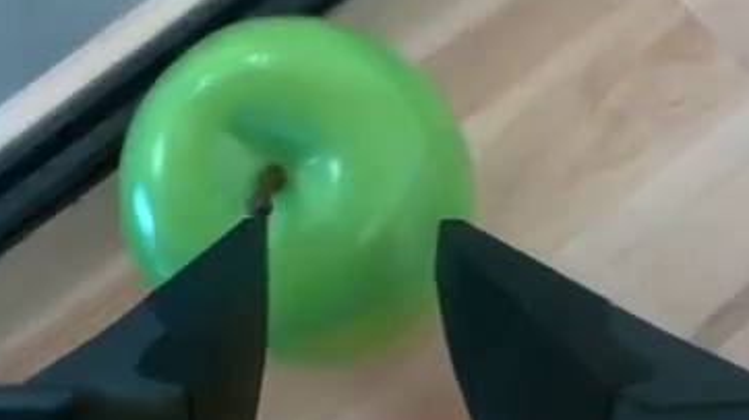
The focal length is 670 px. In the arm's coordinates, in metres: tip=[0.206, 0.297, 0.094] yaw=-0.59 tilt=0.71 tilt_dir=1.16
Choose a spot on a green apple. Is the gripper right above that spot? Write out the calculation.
Green apple: pixel (298, 174)
Spot straight below the gripper: (363, 267)
Gap right in the image ≈ -0.013 m
Gap up in the image ≈ 0.019 m
Image right, in the arm's axes = (cos(yaw), sin(yaw)) = (cos(-0.59), sin(-0.59)) = (0.831, -0.556)
Image up, in the arm's axes = (-sin(yaw), cos(yaw)) = (0.556, 0.831)
Move = gap right × image right + gap up × image up = -0.013 × (0.831, -0.556) + 0.019 × (0.556, 0.831) = (0.000, 0.023) m
Target = tip + move = (0.206, 0.297) + (0.000, 0.023) = (0.206, 0.320) m
Distance to move = √(0.000² + 0.023²) = 0.023 m
Lined up (within 0.02 m)? 0.023 ≥ 0.02, so no
